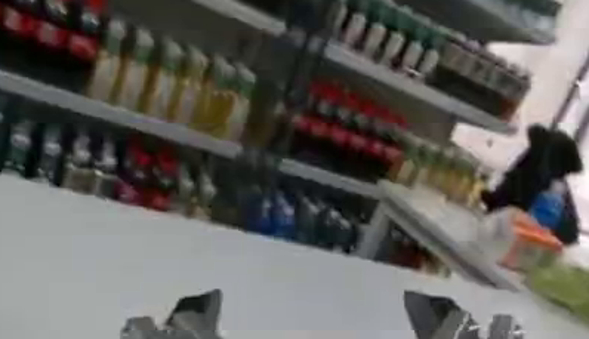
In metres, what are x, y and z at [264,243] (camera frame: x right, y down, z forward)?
(-0.040, 0.096, 0.629)

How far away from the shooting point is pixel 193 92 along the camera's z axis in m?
1.299

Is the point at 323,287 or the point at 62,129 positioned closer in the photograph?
the point at 323,287

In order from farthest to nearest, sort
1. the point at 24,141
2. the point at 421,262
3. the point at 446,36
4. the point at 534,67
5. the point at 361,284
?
the point at 534,67, the point at 421,262, the point at 446,36, the point at 24,141, the point at 361,284

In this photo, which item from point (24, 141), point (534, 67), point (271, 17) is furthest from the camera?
point (534, 67)

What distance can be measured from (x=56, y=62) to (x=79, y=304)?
0.975m

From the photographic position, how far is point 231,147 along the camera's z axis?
53.90 inches

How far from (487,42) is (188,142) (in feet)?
4.357

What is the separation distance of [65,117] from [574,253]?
1.506 meters

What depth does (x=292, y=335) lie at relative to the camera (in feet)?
1.495

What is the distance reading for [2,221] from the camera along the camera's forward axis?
432 millimetres

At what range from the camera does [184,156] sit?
4.962 feet

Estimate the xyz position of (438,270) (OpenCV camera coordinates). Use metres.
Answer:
(0.544, 0.381, 1.843)

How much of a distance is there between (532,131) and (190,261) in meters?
1.360

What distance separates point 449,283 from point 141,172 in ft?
2.826

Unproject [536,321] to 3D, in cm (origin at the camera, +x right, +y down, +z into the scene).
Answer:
(39.5, 24.9, 79.3)

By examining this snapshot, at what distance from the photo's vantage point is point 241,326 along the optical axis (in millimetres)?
436

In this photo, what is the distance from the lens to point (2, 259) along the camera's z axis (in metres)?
0.383

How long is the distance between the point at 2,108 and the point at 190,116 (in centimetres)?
49.2

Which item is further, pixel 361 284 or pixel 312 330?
pixel 361 284

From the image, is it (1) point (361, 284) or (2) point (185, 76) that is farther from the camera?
(2) point (185, 76)

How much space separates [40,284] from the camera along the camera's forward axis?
37.4 cm

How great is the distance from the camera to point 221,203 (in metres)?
1.450
